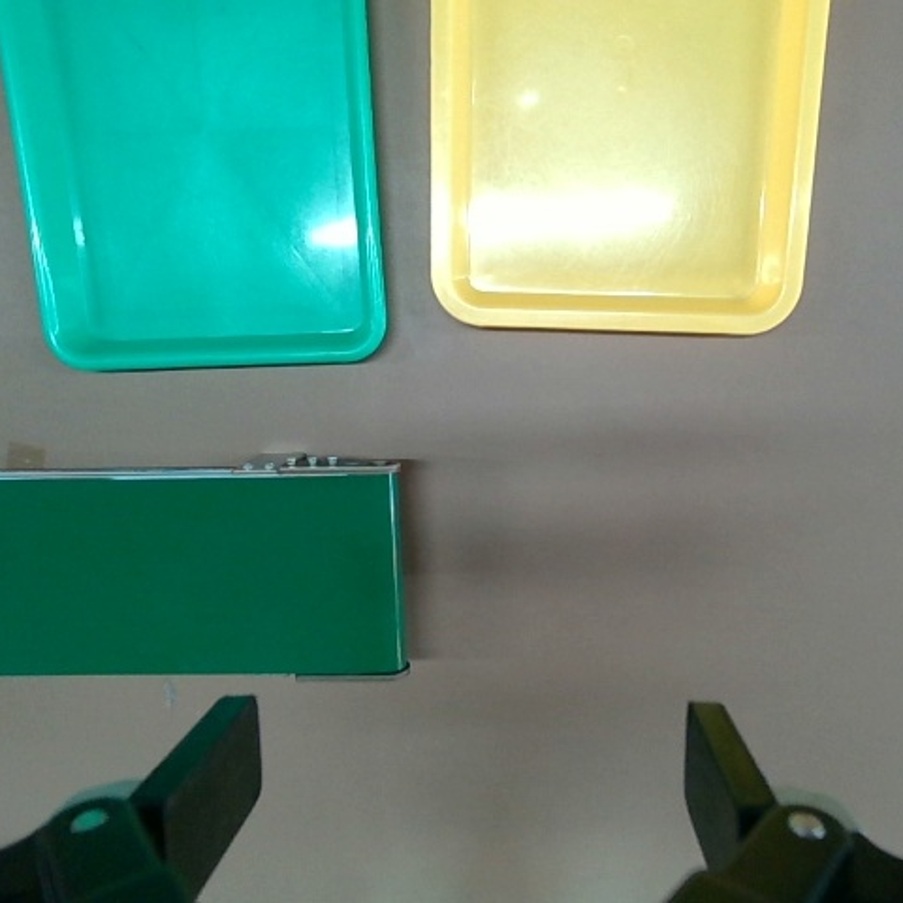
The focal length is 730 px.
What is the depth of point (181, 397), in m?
0.559
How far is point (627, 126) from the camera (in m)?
0.518
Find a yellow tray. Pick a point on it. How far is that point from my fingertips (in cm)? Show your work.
Where the fingertips would meet: pixel (479, 719), depth: about 16.4 cm
Yellow tray: pixel (625, 142), depth: about 52.0 cm
Forward = object depth - fingertip depth = 52.0 - 16.4 = 35.6 cm
Right of the fingertips: about 8.1 cm
Down from the fingertips: about -28.4 cm
Straight-line distance = sqrt(forward^2 + right^2 + down^2) = sqrt(35.6^2 + 8.1^2 + (-28.4)^2) = 46.3 cm
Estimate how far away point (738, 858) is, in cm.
9.9
